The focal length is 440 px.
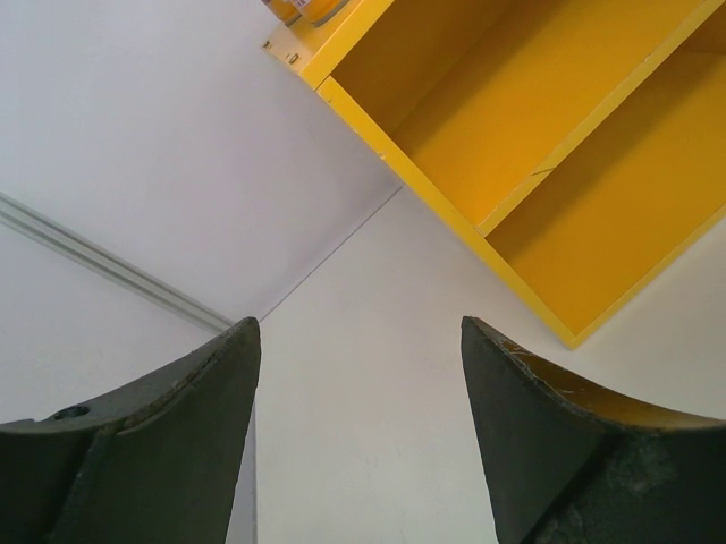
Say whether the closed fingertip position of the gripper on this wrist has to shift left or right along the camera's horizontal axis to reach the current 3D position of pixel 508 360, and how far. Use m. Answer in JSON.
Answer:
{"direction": "right", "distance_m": 0.035}

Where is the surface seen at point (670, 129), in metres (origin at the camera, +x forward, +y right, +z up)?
(0.460, 0.321, 0.151)

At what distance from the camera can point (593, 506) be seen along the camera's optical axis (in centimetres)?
6.7

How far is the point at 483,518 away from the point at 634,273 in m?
0.263

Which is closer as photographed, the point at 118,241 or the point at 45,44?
the point at 45,44

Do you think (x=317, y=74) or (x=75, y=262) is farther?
(x=75, y=262)

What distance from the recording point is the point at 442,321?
559mm

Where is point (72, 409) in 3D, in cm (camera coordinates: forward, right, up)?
(7.7, -5.2, -2.4)

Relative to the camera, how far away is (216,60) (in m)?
0.656

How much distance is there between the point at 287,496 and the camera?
0.582 metres

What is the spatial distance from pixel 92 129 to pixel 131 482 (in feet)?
2.504

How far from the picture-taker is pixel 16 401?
0.534 m

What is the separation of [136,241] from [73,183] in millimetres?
137

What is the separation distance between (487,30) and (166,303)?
0.719 metres

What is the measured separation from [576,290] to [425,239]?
0.273 m

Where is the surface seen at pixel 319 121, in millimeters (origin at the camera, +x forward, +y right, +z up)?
(739, -79, 253)

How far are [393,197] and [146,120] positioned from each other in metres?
0.422

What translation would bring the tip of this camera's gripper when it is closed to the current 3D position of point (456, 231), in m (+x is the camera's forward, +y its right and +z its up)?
(0.162, 0.066, 0.047)

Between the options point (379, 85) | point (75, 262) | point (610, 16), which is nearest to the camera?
point (610, 16)

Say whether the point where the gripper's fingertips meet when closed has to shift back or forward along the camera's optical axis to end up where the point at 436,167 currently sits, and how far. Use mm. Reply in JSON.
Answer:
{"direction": "forward", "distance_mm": 244}

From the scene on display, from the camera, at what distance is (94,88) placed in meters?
0.643

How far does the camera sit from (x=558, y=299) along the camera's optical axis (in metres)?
0.445

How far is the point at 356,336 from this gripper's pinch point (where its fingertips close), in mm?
522

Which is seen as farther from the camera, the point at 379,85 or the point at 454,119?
the point at 379,85

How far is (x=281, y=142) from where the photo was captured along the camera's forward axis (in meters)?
0.745

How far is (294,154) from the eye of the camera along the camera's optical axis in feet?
2.500

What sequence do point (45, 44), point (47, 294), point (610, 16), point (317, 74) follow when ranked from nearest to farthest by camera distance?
point (317, 74)
point (610, 16)
point (45, 44)
point (47, 294)
